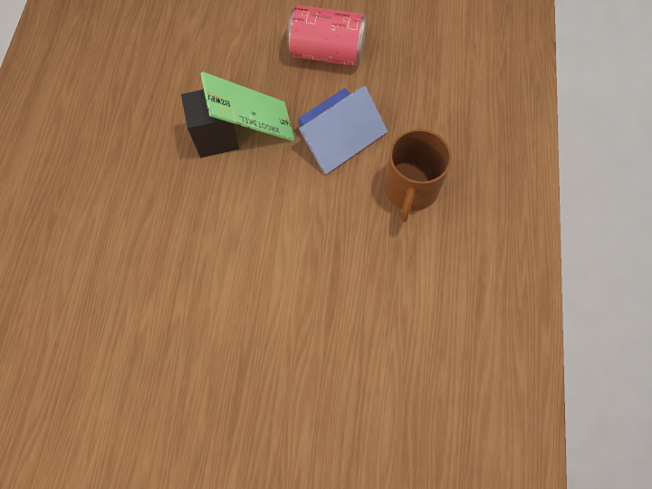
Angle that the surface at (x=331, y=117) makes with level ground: 40 deg
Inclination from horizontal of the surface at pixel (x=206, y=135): 90 deg
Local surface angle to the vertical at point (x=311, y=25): 67 deg
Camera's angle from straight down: 21 deg
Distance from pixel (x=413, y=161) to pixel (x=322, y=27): 23.4 centimetres
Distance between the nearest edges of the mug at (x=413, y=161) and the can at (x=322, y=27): 16.3 centimetres
